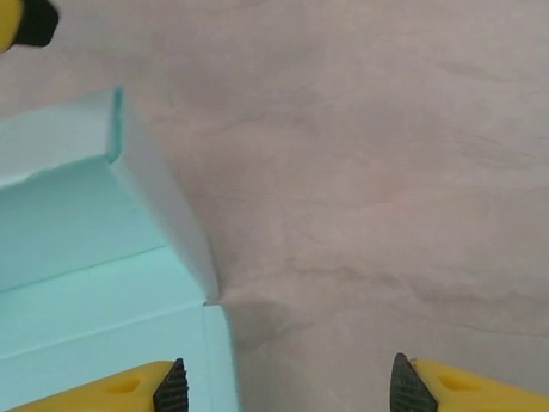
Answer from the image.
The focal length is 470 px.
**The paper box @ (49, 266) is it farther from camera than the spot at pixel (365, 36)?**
No

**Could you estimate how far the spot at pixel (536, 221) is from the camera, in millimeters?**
220 millimeters

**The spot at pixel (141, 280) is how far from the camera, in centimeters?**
24.5 centimeters

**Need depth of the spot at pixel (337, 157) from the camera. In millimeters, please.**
268 millimeters

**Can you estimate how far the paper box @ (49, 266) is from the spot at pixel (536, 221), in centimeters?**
24.5 centimeters

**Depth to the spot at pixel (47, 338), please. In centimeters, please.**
23.7 centimeters

